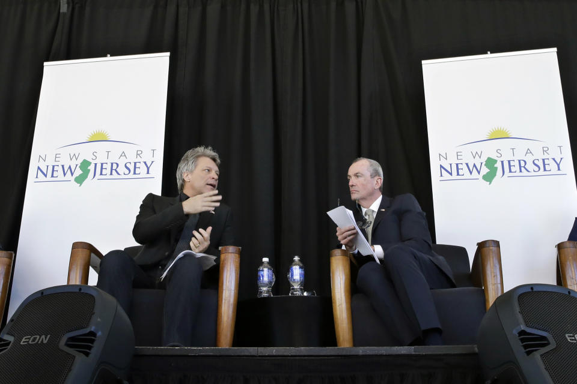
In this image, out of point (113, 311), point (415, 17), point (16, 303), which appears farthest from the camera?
point (415, 17)

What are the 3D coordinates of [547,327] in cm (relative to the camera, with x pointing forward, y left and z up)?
(137, -56, -29)

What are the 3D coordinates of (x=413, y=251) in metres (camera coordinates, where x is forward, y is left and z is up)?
(2.48, -0.49, -0.23)

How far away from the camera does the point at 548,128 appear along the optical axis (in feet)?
11.7

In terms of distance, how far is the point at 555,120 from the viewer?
3.56m

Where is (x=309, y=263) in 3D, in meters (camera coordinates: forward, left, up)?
(3.72, -0.12, -0.42)

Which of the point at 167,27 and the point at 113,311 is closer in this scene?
the point at 113,311

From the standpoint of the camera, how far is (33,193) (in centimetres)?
367

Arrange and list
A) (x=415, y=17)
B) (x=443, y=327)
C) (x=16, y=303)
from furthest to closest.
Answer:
(x=415, y=17) > (x=16, y=303) > (x=443, y=327)

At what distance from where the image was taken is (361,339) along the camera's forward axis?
2.45 metres

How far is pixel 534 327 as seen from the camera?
136 cm

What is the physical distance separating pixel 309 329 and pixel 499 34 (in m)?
2.51

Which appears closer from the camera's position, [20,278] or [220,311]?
[220,311]

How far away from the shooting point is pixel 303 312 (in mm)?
2617

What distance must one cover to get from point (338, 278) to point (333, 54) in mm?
2028

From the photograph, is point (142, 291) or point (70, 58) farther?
point (70, 58)

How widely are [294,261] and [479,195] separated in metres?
1.12

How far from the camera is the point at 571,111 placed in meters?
3.87

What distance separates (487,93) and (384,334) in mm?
1873

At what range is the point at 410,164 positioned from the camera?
3.91 meters

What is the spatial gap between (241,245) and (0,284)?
1.45 m

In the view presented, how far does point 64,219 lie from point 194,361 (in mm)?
2196

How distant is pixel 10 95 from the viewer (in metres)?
4.25
